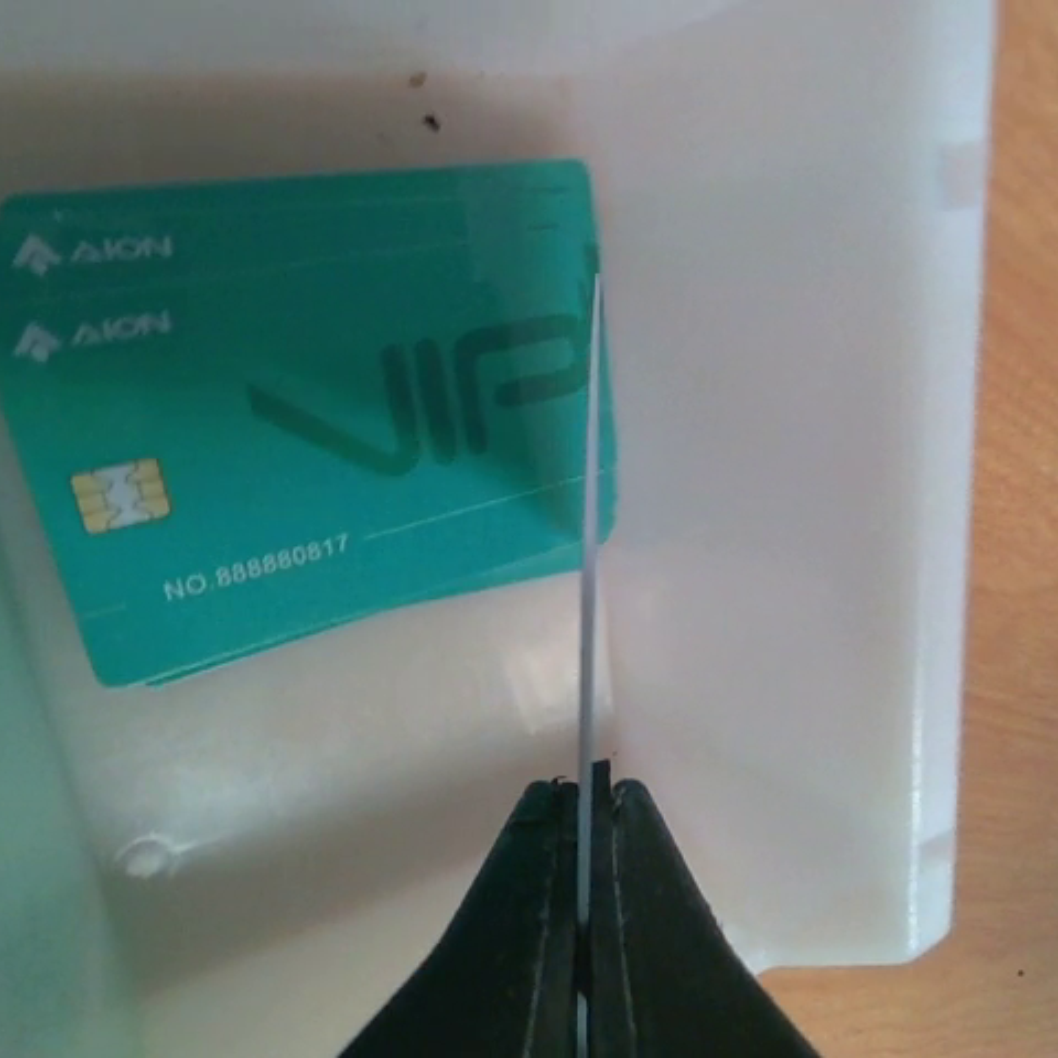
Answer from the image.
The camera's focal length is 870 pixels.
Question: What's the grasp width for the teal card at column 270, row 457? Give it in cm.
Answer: 5.6 centimeters

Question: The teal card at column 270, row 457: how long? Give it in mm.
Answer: 84 millimeters

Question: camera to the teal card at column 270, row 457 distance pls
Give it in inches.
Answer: 5.0 inches

